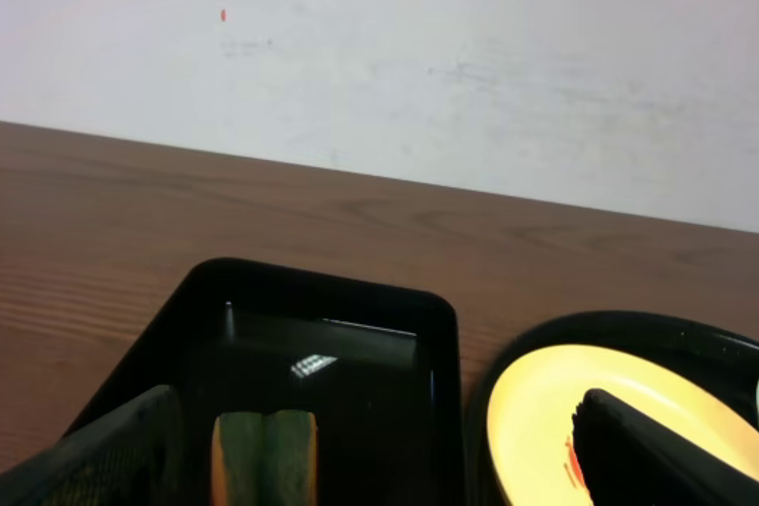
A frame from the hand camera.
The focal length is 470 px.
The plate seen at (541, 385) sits 10.6in from the gripper's fingertips.
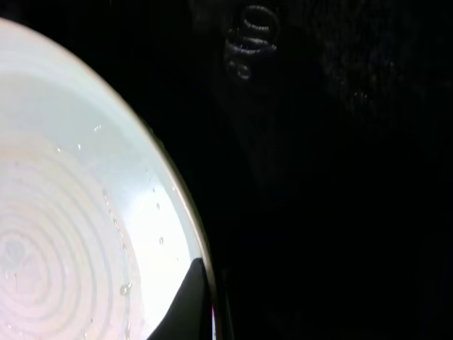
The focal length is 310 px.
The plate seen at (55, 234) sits 2.4in from the gripper's fingertips.
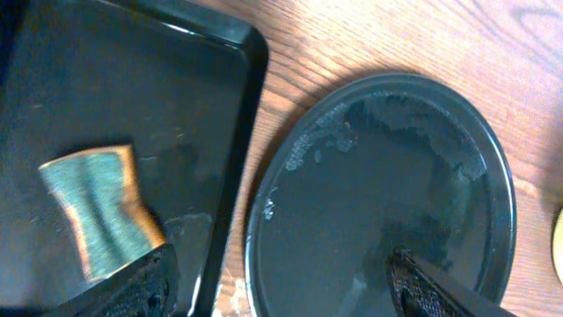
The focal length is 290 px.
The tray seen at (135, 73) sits 8.3in from the gripper's fingertips.
